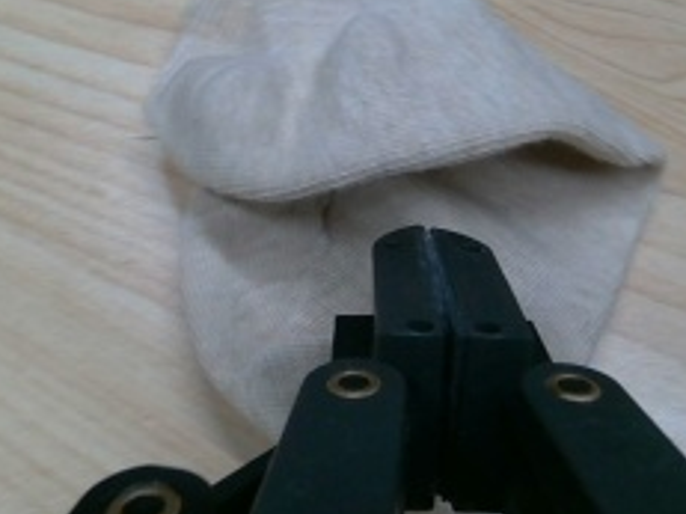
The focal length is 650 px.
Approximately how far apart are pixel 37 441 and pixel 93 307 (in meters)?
0.023

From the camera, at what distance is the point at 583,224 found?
11.0cm

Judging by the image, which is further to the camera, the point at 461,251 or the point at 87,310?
the point at 87,310

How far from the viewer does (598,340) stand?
4.04 inches

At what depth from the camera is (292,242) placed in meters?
0.100

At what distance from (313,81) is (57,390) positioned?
0.218 feet

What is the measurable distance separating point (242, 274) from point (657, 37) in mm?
122

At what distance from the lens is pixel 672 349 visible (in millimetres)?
115

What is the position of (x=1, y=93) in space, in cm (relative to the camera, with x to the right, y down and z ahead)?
(-6.9, -3.3, 13.4)

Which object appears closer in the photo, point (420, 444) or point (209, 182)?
point (420, 444)

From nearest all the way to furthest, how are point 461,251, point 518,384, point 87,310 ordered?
point 518,384 < point 461,251 < point 87,310

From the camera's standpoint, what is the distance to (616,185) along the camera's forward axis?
12.0 centimetres

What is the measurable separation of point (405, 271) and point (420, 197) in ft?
0.072

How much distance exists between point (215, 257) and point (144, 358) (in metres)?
0.023

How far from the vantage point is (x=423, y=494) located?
0.076 metres

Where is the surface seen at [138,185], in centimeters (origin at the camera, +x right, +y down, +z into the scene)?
(-3.9, -1.4, 12.5)

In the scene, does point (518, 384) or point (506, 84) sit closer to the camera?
point (518, 384)

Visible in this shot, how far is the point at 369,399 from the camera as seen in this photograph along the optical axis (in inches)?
2.65

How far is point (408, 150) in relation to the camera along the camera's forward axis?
9.8 cm

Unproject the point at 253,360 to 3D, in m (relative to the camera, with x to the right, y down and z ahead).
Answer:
(-0.012, 0.015, 0.092)

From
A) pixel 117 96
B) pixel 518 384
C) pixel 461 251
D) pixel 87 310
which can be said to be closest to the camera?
pixel 518 384

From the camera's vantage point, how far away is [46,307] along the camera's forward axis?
112 mm
